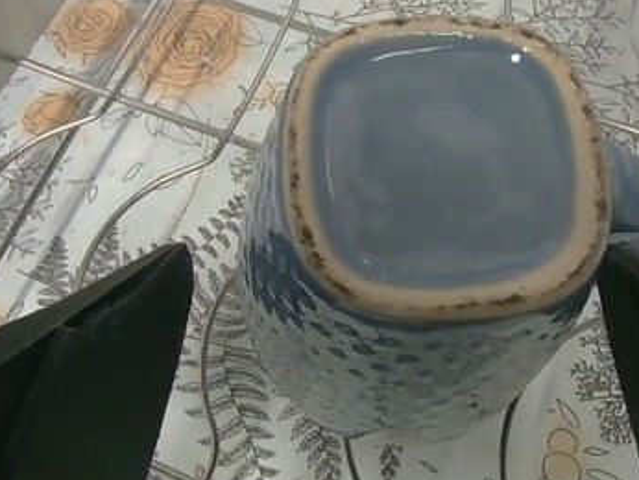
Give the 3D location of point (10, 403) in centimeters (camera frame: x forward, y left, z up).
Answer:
(8.7, 3.4, -1.8)

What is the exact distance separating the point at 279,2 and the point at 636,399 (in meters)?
0.20

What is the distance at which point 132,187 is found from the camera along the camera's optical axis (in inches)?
10.10

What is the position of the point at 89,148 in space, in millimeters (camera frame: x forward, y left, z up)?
(265, 81, 33)

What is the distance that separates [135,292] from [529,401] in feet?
0.43

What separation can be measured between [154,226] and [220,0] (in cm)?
9.4

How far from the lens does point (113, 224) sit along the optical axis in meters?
0.25

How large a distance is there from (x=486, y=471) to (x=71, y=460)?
13.6cm

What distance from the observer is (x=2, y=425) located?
0.281ft

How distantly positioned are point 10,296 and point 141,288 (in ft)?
0.47

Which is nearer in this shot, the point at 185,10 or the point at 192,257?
the point at 192,257

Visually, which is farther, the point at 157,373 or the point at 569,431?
the point at 569,431

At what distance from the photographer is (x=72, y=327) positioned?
103 millimetres

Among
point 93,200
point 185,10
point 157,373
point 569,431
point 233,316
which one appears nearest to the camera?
point 157,373

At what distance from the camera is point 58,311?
0.365 ft

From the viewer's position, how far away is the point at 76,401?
0.10 metres

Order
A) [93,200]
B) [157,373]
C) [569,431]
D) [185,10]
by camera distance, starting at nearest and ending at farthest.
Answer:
[157,373]
[569,431]
[93,200]
[185,10]

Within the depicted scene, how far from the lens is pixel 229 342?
23.2 cm

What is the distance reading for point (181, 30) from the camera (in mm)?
277

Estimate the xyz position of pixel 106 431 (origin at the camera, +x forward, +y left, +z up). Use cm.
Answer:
(11.3, 3.1, -2.8)

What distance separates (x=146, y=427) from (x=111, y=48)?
188mm

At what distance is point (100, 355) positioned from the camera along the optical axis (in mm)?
110

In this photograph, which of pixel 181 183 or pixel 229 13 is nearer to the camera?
pixel 181 183
